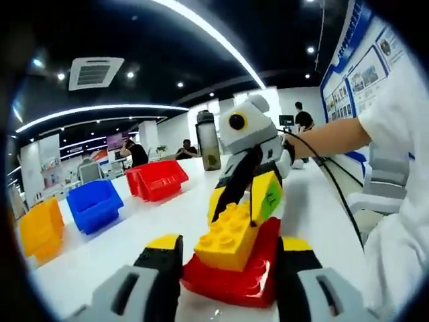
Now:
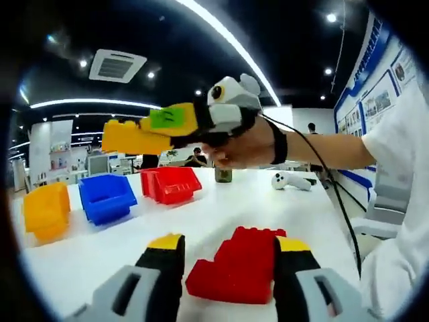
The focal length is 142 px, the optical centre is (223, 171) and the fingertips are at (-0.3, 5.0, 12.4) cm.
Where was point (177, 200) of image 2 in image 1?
[164, 195]
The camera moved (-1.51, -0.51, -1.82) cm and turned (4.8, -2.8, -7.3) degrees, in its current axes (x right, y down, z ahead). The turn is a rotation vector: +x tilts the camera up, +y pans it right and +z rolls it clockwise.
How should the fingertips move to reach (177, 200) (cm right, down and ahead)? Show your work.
Match in image 1: (164, 195)
Lens distortion: small
With the camera's turn undone = (164, 195) rotated by (-4.8, 2.8, 7.3) degrees = (168, 200)
Parallax in x = 168 - 177 = -9 px, too small to triangulate
Depth ≈ 32.9 cm
Right of the camera ≈ -11.3 cm
Down from the camera ≈ 7.1 cm
From the fingertips = (right, down, depth) - fingertips = (-11.3, 7.1, 32.9) - (-0.3, 5.0, 12.4) = (-11.0, 2.1, 20.5) cm
Between the fingers? no
